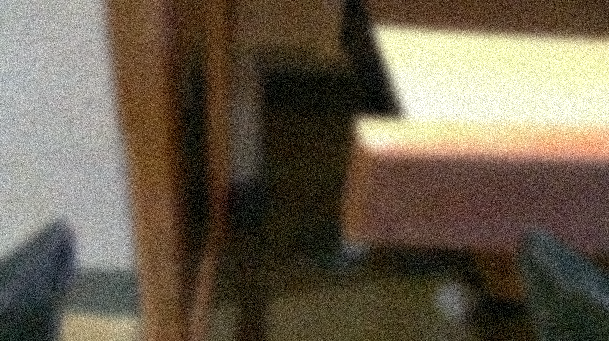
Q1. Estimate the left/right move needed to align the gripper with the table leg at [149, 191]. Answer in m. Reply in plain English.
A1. Should be 0.082 m to the left.

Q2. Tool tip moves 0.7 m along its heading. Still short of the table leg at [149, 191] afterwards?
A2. no

